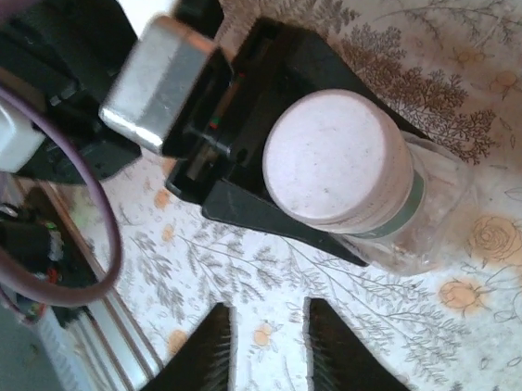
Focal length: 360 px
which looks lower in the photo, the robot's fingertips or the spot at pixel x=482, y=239 the robot's fingertips
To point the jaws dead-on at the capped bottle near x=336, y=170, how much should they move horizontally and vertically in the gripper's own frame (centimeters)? 1.7 right and 3.5 up
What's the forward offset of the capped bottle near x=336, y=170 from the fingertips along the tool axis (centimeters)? 1.8
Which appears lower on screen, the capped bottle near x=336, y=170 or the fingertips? the fingertips
